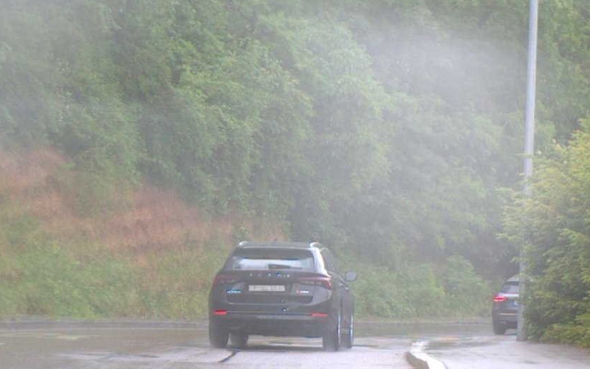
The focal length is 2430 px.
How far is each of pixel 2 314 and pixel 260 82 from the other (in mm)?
24619

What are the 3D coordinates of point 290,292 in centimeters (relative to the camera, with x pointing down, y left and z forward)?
(139, 5, 3153)

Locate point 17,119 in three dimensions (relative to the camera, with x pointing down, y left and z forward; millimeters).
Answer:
(-1391, 5956, 52066)

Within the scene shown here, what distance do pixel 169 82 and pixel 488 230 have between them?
22.8 meters

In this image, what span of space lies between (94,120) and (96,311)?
10.3m

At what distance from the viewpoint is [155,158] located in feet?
193

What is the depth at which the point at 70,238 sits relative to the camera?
50.4 meters

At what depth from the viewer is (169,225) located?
192 feet

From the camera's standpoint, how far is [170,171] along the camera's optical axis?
196 feet

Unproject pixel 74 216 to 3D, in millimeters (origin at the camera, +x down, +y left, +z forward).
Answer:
(677, 4815, 52909)

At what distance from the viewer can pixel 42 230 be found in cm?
4967

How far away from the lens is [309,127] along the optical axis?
219ft

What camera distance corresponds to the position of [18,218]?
48052mm

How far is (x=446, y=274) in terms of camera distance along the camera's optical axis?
76.9m

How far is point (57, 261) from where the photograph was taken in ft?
162
